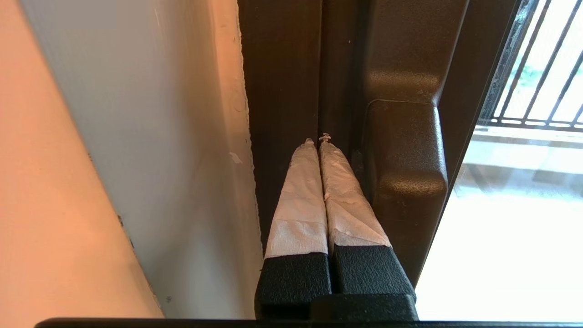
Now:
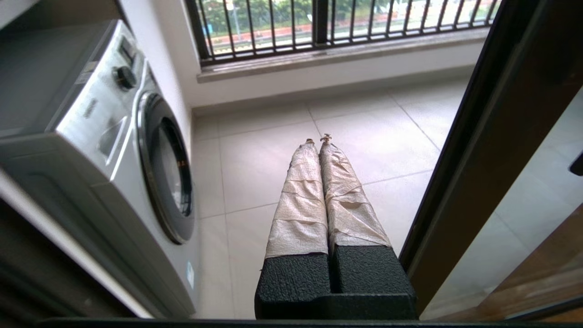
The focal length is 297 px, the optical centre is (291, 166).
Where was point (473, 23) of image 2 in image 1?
out of view
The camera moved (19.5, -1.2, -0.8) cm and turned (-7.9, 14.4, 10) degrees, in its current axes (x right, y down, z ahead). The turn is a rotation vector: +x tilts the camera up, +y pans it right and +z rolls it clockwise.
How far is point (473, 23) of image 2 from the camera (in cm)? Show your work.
Match in image 1: out of view, so can't triangulate
Estimated depth ≈ 210.5 cm
